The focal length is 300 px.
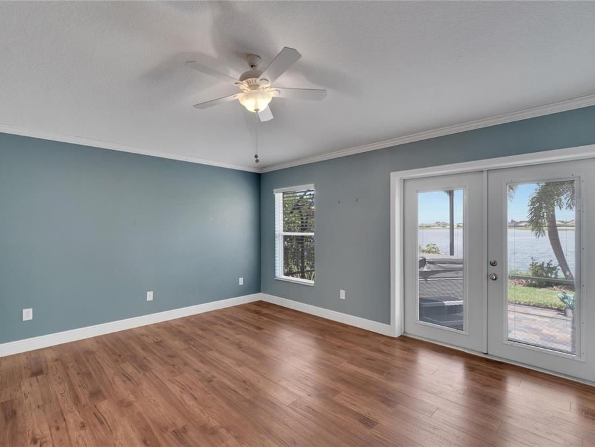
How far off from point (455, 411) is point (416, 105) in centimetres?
251

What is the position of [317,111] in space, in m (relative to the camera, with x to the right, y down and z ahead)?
(0.18, -1.06, 2.84)

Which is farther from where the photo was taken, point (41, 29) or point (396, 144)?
point (396, 144)

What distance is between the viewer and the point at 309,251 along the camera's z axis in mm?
4915

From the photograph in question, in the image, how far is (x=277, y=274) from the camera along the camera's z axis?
5360 millimetres

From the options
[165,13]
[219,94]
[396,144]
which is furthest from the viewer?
[396,144]

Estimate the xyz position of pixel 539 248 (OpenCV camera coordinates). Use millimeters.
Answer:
(2267, 233, 2835)

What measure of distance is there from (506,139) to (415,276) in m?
1.76

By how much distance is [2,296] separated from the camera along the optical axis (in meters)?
3.18

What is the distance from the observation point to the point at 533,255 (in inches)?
113

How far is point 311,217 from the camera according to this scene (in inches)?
191

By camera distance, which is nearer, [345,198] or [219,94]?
[219,94]

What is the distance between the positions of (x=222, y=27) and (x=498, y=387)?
339 centimetres

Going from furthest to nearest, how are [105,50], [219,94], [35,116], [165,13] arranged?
[35,116] > [219,94] > [105,50] > [165,13]

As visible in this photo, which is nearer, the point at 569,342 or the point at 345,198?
the point at 569,342

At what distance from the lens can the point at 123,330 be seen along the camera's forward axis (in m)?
3.98

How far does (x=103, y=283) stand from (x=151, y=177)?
1550mm

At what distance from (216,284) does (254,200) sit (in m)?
1.64

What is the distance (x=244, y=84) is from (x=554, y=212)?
2.93m

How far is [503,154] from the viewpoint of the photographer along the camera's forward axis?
9.75 feet

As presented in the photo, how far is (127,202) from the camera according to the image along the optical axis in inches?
160

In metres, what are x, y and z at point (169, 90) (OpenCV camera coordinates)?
(-1.02, -1.05, 2.37)

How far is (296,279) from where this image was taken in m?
5.06
